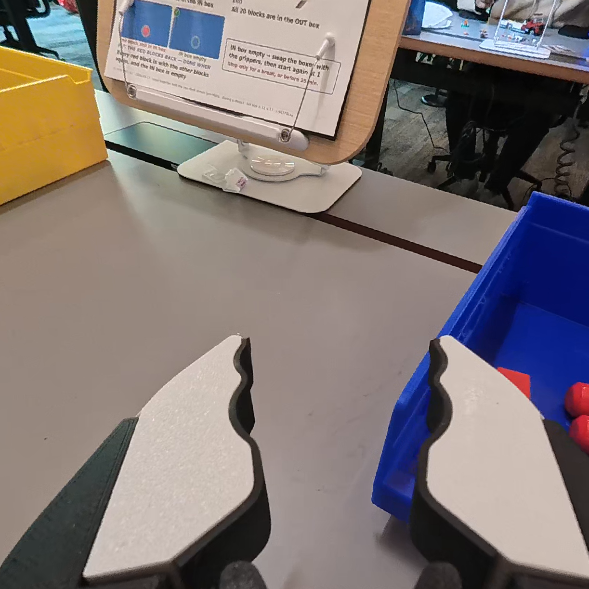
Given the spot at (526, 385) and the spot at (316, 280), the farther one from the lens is the spot at (316, 280).
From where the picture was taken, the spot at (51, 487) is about 24.3 cm away.
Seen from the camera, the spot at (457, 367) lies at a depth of 10.1 cm.
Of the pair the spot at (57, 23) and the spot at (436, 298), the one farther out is the spot at (57, 23).
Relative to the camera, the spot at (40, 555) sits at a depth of 6.1 cm.
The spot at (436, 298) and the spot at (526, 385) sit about 14.0 cm from each other.
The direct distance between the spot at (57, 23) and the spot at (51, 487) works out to 577.4 cm.
